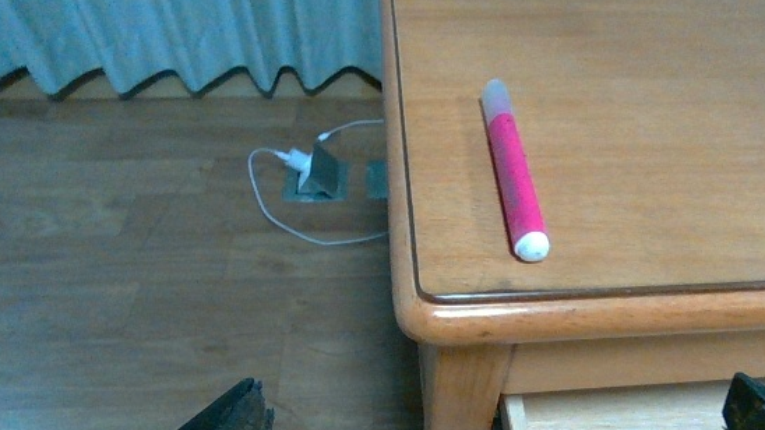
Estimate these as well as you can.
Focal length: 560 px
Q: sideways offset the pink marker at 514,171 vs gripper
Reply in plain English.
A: The side-to-side move that centers the gripper on the pink marker at 514,171 is 2.8 cm right.
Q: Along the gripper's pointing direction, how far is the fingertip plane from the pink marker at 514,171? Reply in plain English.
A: The fingertips would draw level with the pink marker at 514,171 after a forward move of 18.1 cm.
